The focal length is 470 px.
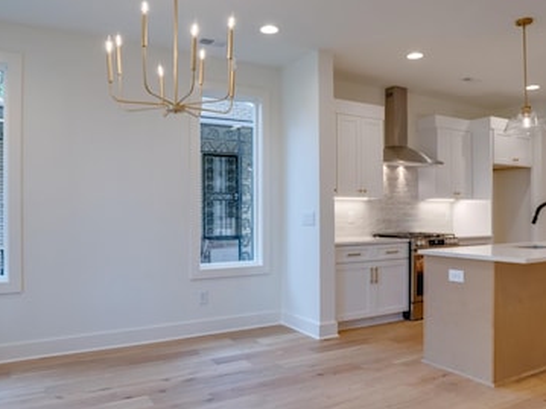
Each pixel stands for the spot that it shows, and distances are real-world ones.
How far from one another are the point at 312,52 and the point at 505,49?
1.85 metres

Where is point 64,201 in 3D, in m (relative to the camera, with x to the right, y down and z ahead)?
(-1.79, -0.02, 4.05)

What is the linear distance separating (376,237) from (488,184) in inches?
72.2

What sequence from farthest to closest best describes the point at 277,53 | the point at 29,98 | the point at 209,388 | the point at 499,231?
1. the point at 499,231
2. the point at 277,53
3. the point at 29,98
4. the point at 209,388

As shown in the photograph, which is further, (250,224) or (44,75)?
(250,224)

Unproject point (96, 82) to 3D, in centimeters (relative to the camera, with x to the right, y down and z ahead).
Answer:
(-156, -107, 421)

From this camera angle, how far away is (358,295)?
16.2ft

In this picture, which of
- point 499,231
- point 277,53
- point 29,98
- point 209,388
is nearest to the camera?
point 209,388

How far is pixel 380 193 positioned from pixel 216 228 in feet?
6.41

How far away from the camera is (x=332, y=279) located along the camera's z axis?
463cm

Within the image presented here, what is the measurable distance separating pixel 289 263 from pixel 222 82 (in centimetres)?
199

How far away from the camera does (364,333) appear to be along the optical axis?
4.71m

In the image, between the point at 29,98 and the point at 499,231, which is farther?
the point at 499,231

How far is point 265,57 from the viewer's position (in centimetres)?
477

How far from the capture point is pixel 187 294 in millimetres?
4558

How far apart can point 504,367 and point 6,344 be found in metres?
3.88

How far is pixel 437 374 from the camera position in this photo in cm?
348

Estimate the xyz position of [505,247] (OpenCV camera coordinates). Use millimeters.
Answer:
(2046, 380, 4089)

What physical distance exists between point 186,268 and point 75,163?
139 centimetres

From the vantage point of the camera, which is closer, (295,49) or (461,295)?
(461,295)

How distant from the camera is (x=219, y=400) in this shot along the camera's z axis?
119 inches

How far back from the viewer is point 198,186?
15.1ft

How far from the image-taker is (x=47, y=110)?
401cm
